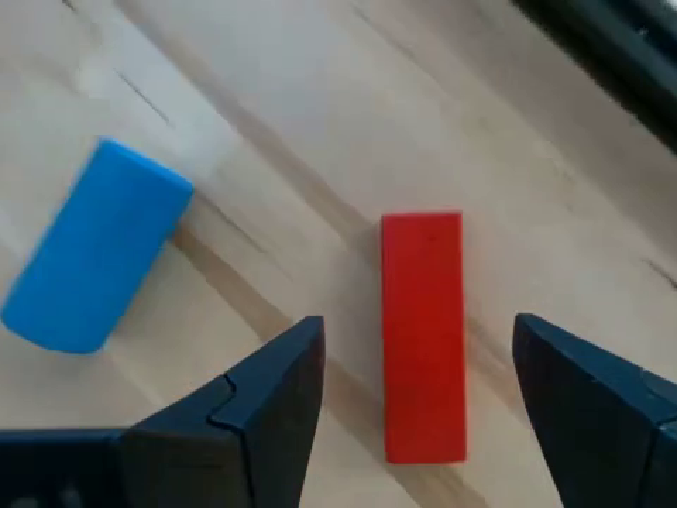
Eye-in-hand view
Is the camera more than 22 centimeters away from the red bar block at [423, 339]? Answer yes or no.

No.

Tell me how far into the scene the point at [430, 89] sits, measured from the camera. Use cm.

15.7

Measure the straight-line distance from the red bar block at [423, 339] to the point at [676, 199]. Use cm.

9.9

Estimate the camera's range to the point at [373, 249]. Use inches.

6.3

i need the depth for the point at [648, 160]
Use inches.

5.8

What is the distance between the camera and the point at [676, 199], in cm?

14.4

